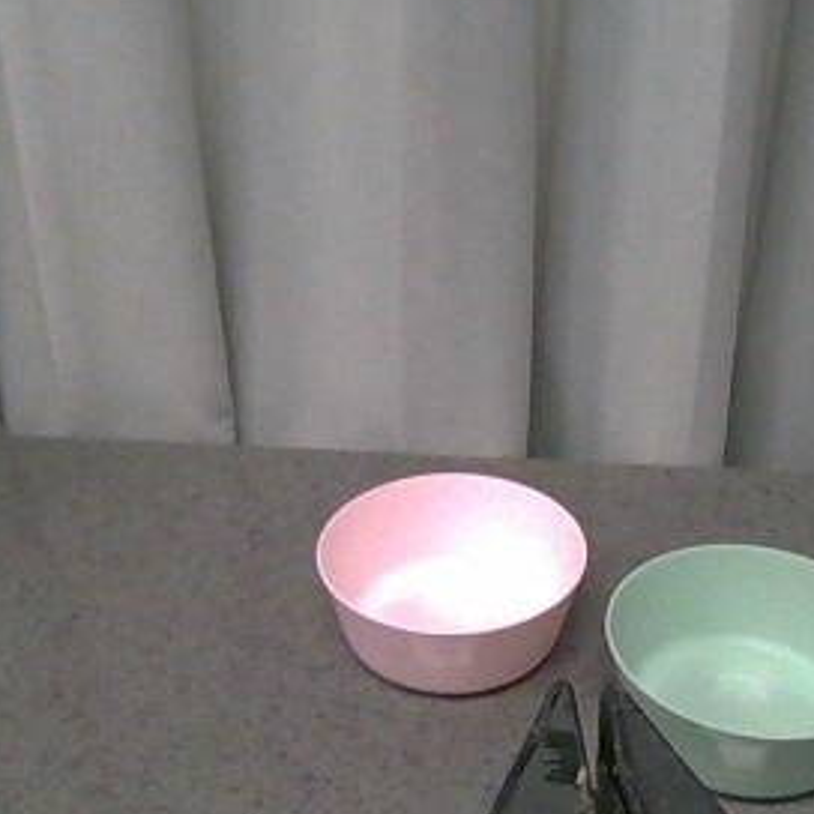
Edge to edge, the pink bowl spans 4.4 in.
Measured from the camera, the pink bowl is 22.7 in away.
